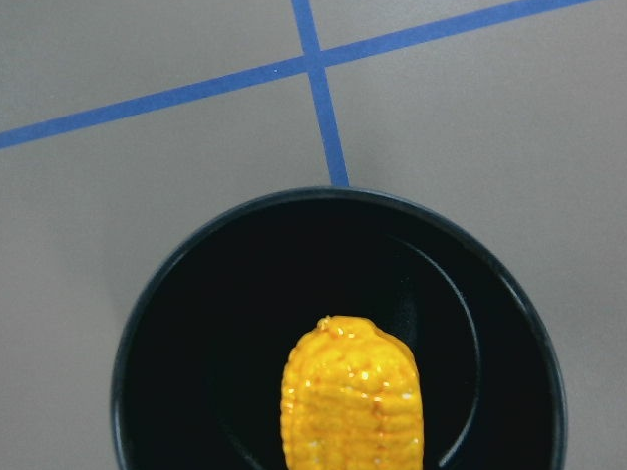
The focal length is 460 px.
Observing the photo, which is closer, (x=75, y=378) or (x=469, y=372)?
(x=469, y=372)

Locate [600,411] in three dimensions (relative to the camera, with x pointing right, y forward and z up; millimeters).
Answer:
(154, 246, -95)

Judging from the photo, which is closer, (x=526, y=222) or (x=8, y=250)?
(x=526, y=222)

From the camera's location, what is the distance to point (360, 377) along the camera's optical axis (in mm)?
170

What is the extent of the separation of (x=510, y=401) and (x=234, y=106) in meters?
0.21

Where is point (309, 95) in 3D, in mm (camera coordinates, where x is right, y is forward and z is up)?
(-2, 267, 81)

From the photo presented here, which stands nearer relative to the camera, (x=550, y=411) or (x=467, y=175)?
(x=550, y=411)

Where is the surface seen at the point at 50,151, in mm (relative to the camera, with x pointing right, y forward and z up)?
(-163, 284, 52)

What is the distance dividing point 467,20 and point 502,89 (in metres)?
0.04

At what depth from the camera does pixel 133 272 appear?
0.28 m

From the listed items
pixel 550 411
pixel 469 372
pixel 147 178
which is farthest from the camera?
pixel 147 178

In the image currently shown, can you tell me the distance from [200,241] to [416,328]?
0.13 meters

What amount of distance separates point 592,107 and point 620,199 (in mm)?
53

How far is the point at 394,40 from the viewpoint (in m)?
0.26

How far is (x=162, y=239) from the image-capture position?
0.27 m

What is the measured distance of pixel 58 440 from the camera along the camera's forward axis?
279mm

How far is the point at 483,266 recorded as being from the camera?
17.4 centimetres

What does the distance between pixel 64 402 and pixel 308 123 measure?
0.733 ft

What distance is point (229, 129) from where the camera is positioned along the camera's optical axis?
271mm

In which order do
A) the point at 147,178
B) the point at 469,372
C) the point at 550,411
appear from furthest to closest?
the point at 147,178 → the point at 469,372 → the point at 550,411

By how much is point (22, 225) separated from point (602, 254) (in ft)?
1.11

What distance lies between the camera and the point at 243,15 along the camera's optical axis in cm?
27.2

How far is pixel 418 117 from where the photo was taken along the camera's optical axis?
260mm
